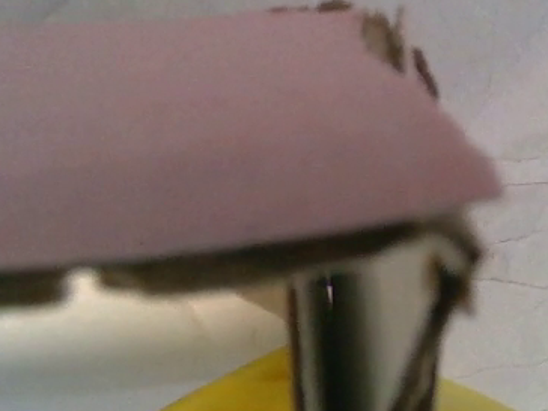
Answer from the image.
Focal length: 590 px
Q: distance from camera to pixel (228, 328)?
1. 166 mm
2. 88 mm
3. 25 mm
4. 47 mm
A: 1
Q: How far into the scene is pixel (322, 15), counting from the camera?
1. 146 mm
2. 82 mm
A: 1
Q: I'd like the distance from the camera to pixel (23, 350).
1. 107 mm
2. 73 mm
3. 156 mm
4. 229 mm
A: 3
